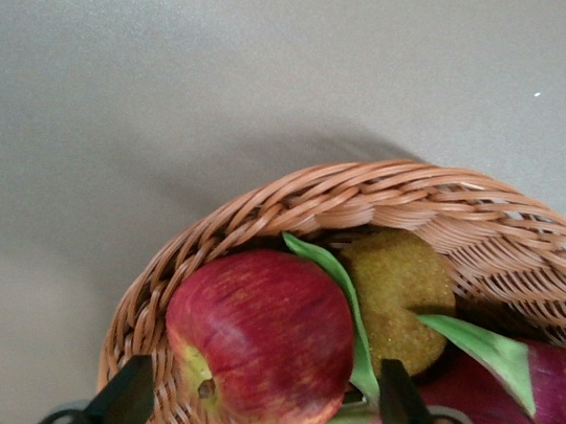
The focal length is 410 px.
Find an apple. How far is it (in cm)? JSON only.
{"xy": [263, 358], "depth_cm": 12.9}
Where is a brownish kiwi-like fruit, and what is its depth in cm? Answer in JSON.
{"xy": [399, 284], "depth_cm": 17.0}
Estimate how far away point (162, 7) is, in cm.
19.2
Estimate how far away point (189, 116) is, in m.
0.205
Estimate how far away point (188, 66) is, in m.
0.198
